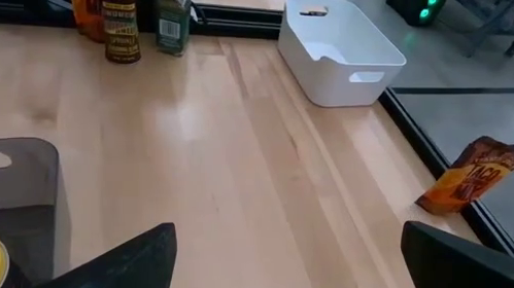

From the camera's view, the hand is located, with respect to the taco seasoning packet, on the left.
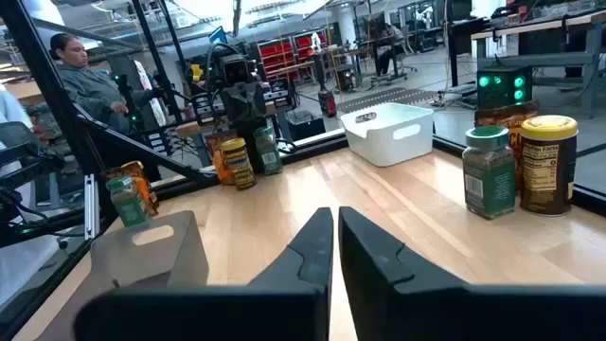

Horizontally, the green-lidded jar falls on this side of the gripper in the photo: right
